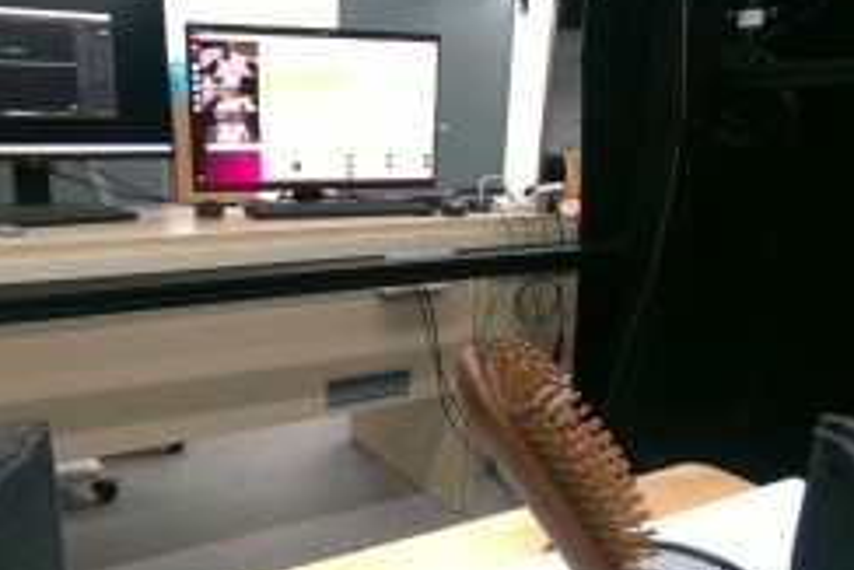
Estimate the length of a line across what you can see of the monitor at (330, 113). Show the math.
Actual size ≈ 60.0 cm
Edge pixels: (191, 108), (435, 117)
Apparent size = √((435 - 191)² + (117 - 108)²) = 244 px
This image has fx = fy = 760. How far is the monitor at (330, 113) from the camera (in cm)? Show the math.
Distance = focal length × actual size / apparent size = 760 × 60.0 / 244 = 186.9 cm
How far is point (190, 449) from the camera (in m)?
2.298
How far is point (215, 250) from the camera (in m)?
1.414
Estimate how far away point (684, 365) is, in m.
1.573
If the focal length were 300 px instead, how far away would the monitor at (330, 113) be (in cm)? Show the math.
Distance = focal length × actual size / apparent size = 300 × 60.0 / 244 = 73.8 cm
